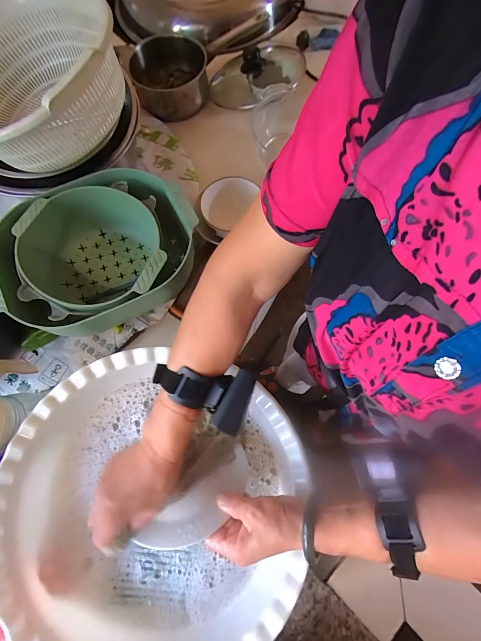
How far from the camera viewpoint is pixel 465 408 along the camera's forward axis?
175 mm

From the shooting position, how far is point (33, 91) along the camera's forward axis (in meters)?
0.610

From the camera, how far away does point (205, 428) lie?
0.416 m

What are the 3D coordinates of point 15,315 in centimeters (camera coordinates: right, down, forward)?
(-29.6, -0.7, 40.2)

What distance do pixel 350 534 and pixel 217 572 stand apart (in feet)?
0.673

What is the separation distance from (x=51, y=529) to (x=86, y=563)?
65 mm

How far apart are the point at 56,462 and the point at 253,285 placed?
1.238ft

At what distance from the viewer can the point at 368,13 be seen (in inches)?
5.80

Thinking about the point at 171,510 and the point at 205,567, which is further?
the point at 205,567

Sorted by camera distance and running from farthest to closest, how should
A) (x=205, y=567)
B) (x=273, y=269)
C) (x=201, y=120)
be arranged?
(x=201, y=120)
(x=205, y=567)
(x=273, y=269)

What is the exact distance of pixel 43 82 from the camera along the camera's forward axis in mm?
619

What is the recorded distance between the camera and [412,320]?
17.8 centimetres

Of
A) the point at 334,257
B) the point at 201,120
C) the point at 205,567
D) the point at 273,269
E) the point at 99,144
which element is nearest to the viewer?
the point at 334,257

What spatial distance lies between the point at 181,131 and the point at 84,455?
677mm

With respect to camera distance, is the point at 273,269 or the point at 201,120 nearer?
the point at 273,269

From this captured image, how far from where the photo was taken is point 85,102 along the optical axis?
1.378 feet

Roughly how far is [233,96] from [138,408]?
2.485ft

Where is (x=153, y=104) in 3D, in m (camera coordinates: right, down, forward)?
(-0.202, -0.503, 0.713)

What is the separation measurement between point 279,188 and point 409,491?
30.9 centimetres

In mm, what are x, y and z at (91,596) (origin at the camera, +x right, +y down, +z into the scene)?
(-190, 351, 389)

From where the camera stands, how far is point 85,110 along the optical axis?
16.76 inches

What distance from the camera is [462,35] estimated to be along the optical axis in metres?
0.122
